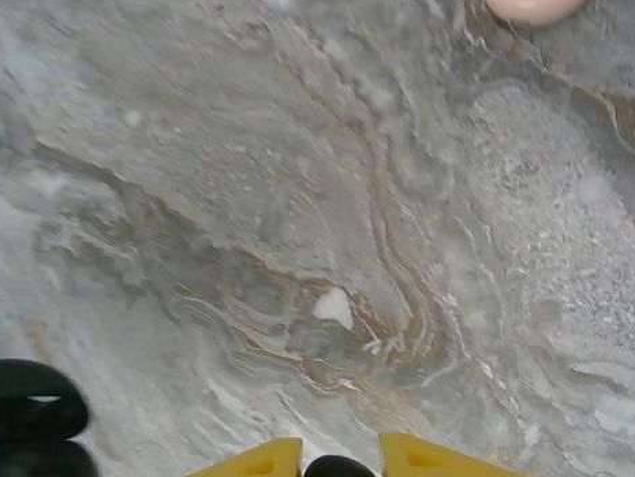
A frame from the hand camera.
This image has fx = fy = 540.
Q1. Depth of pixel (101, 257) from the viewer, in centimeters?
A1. The estimated depth of pixel (101, 257) from the camera is 33.5 centimeters.

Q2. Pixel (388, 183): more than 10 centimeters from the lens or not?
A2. yes

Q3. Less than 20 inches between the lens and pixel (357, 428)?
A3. yes

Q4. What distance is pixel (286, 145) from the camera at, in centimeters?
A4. From the lens, pixel (286, 145) is about 28.6 centimeters away.

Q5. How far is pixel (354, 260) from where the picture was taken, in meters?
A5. Pixel (354, 260) is at a depth of 0.261 meters.

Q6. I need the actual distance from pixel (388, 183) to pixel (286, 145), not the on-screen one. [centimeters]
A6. The distance separating pixel (388, 183) and pixel (286, 145) is roughly 6.2 centimeters.

